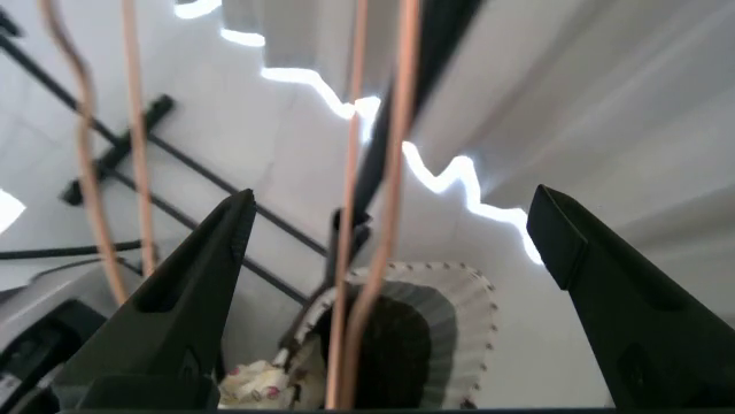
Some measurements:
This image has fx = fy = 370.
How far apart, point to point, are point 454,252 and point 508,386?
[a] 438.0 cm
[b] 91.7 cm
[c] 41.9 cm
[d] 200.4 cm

[c]

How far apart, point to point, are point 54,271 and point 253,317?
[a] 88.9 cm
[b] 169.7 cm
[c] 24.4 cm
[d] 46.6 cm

[d]

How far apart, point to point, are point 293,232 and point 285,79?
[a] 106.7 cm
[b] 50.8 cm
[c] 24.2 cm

[b]

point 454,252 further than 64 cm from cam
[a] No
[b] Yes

[b]

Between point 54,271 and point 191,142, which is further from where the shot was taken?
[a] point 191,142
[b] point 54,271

[a]

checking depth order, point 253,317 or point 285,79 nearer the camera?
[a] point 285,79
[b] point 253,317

[b]

